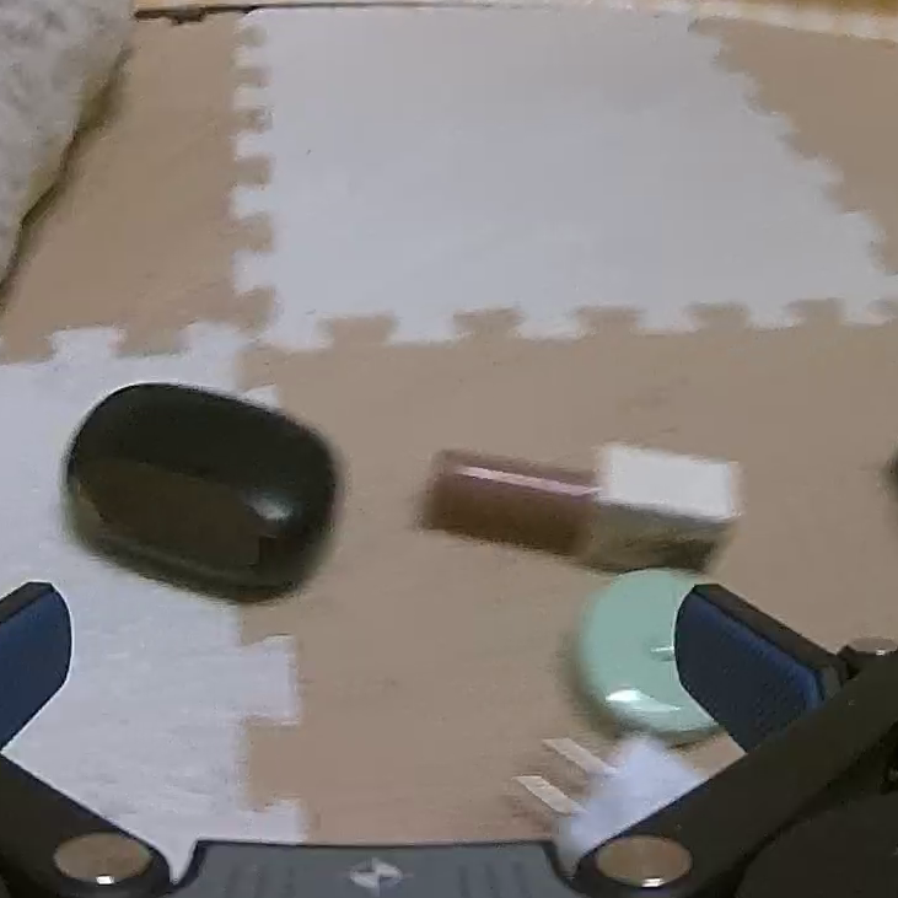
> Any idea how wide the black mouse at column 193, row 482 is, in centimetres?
around 5.2 cm
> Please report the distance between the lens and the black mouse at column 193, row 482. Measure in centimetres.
around 23.9 cm
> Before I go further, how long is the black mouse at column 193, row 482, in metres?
around 0.075 m
